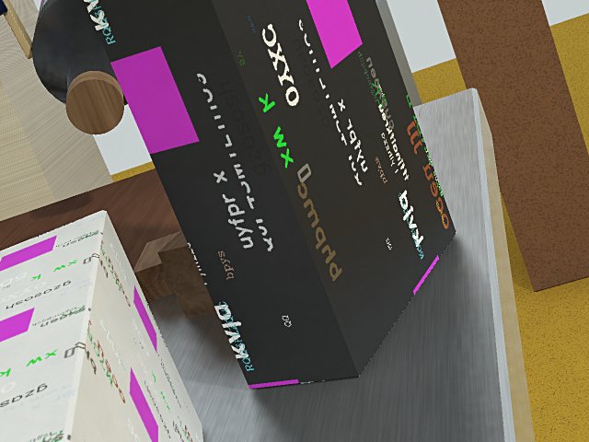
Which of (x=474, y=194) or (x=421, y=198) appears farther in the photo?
(x=474, y=194)

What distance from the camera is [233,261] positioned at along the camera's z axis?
30.7cm

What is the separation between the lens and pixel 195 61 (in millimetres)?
285

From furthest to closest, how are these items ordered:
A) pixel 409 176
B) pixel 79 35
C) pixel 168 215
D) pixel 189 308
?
1. pixel 79 35
2. pixel 168 215
3. pixel 189 308
4. pixel 409 176

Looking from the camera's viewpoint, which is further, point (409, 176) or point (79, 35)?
point (79, 35)

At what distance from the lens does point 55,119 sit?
7.475 feet

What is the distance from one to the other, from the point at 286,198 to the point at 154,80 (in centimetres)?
4.7

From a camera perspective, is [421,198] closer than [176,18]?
No

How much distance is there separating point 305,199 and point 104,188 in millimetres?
401

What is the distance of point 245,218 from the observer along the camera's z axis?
0.299m

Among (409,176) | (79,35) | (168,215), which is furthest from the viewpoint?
(79,35)

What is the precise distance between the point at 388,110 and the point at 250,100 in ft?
0.267

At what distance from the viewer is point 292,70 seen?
0.304 m

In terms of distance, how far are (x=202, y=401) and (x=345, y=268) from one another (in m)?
0.062

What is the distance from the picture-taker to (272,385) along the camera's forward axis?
320 mm

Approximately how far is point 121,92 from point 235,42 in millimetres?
309

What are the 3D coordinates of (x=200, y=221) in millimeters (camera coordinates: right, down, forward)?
(-26, 0, 306)

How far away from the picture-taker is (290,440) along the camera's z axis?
28.7 cm

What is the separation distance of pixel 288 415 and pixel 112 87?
0.311 metres

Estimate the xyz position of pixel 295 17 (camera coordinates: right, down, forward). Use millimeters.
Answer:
(0, -57, 311)

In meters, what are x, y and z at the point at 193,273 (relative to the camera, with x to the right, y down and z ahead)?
(-0.036, 0.019, 0.394)

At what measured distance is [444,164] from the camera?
18.32 inches

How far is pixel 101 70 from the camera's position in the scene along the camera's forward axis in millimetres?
590
